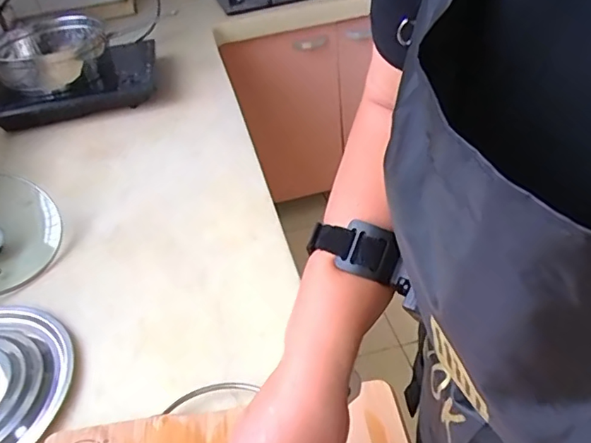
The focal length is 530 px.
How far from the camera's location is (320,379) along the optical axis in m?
0.34

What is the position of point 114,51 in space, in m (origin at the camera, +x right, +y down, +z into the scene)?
(-0.417, -0.392, 1.212)

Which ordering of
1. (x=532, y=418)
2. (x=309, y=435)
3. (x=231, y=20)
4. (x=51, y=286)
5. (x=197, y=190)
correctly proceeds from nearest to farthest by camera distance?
(x=532, y=418) → (x=309, y=435) → (x=51, y=286) → (x=197, y=190) → (x=231, y=20)

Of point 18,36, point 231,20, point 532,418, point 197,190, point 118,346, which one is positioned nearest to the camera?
point 532,418

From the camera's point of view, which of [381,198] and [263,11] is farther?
[263,11]

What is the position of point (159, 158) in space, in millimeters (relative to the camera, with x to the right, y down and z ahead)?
(-246, -114, 948)

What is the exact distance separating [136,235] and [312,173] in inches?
43.68

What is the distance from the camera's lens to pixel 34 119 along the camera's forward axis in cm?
107.1

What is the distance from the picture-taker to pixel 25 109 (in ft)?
3.47

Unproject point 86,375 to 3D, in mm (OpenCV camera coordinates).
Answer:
(-233, 172, 577)

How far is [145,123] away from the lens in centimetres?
104.8

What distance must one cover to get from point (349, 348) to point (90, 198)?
634 mm

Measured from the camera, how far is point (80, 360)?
594 millimetres

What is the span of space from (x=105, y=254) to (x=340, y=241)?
0.50 m

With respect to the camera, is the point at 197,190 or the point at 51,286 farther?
the point at 197,190

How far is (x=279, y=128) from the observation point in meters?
1.65

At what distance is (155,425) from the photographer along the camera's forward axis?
1.643 ft

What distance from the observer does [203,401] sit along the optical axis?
20.83 inches

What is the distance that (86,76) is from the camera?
3.648ft

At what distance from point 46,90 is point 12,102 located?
0.237 ft

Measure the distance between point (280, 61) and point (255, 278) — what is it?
1078 millimetres

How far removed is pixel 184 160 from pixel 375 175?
0.65 metres

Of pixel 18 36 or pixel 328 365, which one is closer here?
pixel 328 365
